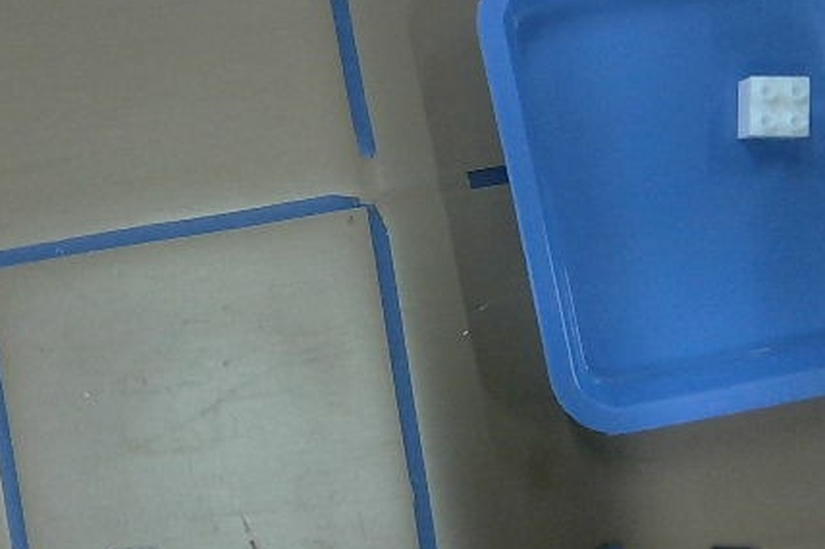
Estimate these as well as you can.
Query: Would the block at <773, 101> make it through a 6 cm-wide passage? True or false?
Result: true
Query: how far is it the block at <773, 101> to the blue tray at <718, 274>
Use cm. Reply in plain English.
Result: It comes to 10.3 cm.
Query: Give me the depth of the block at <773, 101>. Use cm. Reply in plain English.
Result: 49.8 cm, roughly.
